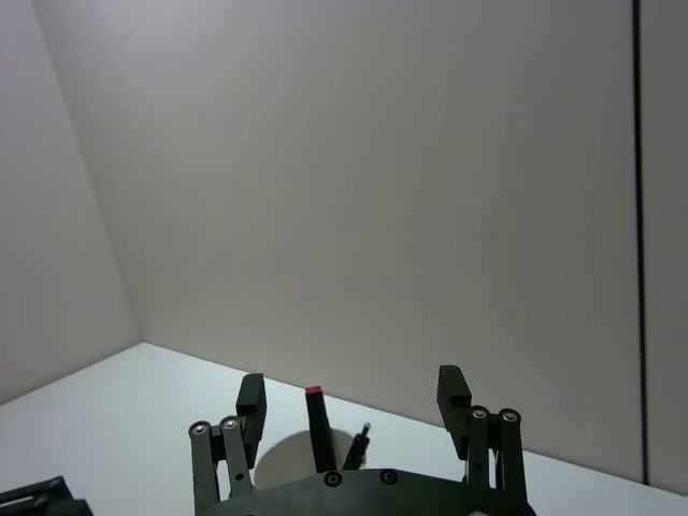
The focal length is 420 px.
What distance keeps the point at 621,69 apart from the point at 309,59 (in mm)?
300

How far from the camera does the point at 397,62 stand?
40.7 centimetres

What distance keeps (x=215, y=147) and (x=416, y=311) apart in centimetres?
36.3

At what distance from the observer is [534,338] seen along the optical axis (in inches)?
16.11

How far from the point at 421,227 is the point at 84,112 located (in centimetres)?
71.2

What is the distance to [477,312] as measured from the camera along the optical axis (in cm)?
43.8

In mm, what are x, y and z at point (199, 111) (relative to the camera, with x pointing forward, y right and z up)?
(597, -201, 209)

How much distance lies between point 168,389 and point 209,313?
0.468 ft

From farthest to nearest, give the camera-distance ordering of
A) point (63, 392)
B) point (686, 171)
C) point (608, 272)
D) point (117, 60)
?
point (63, 392)
point (117, 60)
point (608, 272)
point (686, 171)

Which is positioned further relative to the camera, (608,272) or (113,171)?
(113,171)

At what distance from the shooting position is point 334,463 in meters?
0.34

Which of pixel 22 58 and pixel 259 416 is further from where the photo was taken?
pixel 22 58

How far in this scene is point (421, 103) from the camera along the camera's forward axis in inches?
15.95

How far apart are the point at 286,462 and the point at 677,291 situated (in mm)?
341

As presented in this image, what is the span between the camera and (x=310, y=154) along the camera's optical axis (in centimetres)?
50.8

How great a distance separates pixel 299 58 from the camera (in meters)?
0.47

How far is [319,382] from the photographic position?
2.070 feet

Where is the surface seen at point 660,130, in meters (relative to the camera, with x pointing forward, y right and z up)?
(0.302, 0.229, 0.092)

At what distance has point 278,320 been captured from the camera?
646 millimetres

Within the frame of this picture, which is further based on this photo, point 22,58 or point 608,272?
point 22,58

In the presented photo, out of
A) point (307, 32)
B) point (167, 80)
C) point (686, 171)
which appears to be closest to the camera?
point (686, 171)

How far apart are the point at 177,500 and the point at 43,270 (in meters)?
0.54

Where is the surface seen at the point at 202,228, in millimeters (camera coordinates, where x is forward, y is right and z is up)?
(684, -225, 49)
